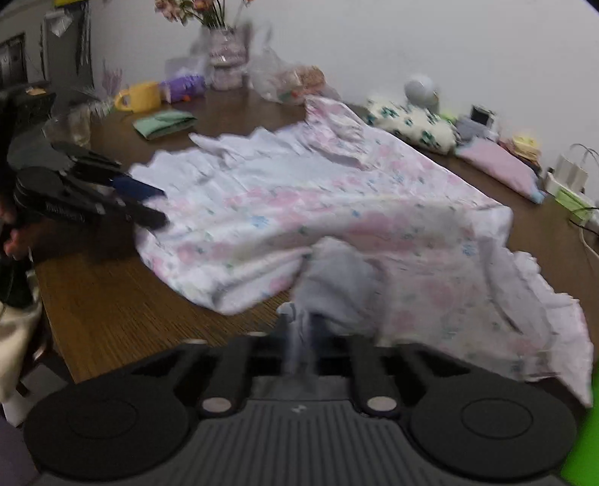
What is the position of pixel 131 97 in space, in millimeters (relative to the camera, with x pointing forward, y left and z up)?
(654, 498, 438)

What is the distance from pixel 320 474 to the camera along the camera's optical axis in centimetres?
3.6

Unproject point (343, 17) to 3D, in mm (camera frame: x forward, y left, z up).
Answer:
(605, -119, 636)

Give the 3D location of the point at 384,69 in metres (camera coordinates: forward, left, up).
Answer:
(0.629, -0.223, 0.463)

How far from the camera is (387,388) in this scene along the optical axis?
0.199 ft

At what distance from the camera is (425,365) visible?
69 millimetres

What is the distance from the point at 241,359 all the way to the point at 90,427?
47mm

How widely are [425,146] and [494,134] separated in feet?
0.65

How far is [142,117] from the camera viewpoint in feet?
2.00

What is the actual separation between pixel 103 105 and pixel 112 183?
2.01 meters

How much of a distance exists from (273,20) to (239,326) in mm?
977

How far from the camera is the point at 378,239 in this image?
0.715ft

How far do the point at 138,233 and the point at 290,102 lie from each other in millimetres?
567

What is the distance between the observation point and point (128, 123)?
580mm

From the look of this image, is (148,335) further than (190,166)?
No

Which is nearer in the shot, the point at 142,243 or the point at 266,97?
the point at 142,243

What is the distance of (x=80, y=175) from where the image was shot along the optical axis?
0.707 ft

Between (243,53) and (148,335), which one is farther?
(243,53)

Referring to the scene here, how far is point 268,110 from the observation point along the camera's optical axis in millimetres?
600

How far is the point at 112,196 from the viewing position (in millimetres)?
199

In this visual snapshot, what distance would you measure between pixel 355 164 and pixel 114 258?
285 mm

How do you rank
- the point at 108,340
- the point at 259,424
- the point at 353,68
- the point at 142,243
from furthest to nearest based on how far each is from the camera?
the point at 353,68 > the point at 142,243 > the point at 108,340 > the point at 259,424

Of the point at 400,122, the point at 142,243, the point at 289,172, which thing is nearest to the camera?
the point at 142,243
